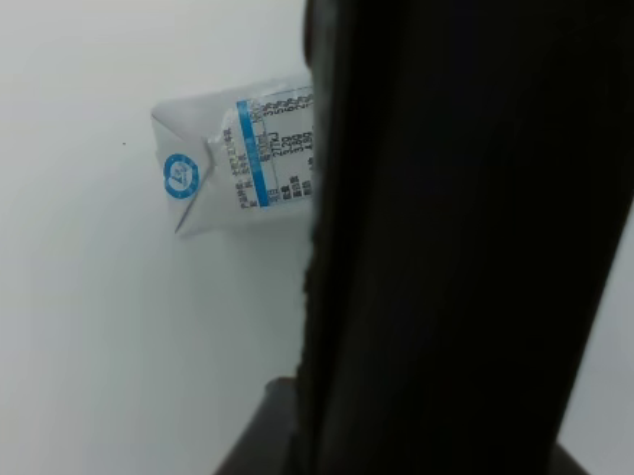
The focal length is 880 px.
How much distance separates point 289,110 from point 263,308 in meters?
0.098

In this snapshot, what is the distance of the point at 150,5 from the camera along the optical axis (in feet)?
1.050

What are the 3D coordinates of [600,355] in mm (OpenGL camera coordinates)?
(101, -42, -311)

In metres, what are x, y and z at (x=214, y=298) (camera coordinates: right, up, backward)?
(-0.038, -0.022, -0.326)

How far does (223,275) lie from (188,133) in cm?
8.4

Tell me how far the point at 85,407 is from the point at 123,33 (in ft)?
0.454

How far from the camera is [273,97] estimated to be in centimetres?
25.0

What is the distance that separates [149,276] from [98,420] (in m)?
0.058

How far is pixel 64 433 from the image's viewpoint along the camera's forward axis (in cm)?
33.8

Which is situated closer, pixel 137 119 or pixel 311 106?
pixel 311 106

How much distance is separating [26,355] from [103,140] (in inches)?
3.37

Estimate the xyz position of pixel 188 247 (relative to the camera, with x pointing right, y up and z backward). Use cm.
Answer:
(-4.7, -0.4, -32.6)

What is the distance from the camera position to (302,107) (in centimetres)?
25.0

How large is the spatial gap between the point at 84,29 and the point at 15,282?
0.316 feet

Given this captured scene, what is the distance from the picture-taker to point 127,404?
1.096 ft

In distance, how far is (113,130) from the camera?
325 mm

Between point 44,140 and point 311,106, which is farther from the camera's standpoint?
point 44,140

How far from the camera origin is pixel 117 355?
1.092 feet

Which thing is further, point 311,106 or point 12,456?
point 12,456

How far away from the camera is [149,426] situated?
33.4 centimetres

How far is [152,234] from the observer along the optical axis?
12.88 inches
